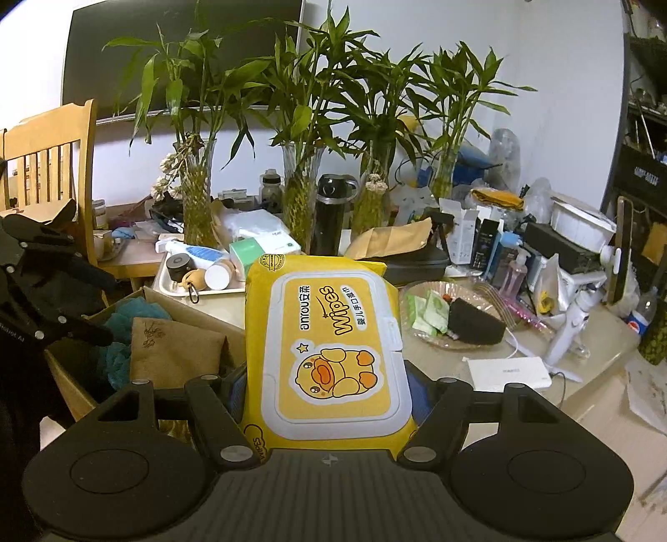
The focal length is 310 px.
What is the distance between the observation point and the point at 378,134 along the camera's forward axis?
73.9 cm

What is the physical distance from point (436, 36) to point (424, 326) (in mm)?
1357

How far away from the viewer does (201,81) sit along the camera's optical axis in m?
0.507

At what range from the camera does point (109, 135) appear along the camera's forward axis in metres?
0.906

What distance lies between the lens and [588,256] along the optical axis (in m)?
0.647

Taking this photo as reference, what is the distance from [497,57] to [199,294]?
1.736 meters

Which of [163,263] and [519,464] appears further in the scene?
[163,263]

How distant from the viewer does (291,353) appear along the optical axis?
11.7 cm

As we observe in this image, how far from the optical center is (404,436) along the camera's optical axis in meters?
0.096

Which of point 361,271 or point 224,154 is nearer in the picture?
point 361,271

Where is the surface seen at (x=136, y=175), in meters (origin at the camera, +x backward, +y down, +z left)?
(-1.038, -0.465, 0.785)

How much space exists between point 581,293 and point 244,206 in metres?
1.056

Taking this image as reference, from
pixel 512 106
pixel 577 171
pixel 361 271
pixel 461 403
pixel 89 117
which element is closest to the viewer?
pixel 461 403

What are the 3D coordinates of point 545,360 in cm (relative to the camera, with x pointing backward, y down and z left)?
(-48.4, 13.6, -41.4)

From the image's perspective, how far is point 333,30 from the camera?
0.482 metres

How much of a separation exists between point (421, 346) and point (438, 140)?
1.930 ft

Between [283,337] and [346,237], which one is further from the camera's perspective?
[346,237]

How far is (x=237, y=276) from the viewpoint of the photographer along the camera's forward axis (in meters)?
0.644

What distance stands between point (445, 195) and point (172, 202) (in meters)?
0.877

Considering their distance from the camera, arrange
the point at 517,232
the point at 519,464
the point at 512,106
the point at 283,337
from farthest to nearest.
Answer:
the point at 512,106, the point at 517,232, the point at 283,337, the point at 519,464

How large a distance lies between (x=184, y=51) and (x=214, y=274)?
0.487 m

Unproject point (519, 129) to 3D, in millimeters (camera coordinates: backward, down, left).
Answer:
(-1229, -824, -974)

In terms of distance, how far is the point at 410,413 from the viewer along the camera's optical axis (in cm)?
10.1
